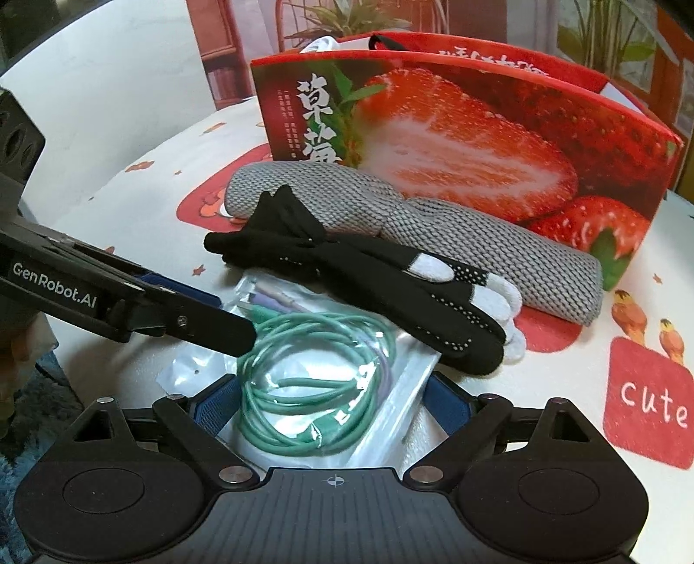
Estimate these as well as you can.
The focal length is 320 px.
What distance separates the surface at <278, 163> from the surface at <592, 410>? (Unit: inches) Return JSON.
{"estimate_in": 11.6}
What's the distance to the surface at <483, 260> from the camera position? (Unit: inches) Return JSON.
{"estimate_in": 7.3}
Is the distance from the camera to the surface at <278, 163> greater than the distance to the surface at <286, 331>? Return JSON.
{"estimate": true}
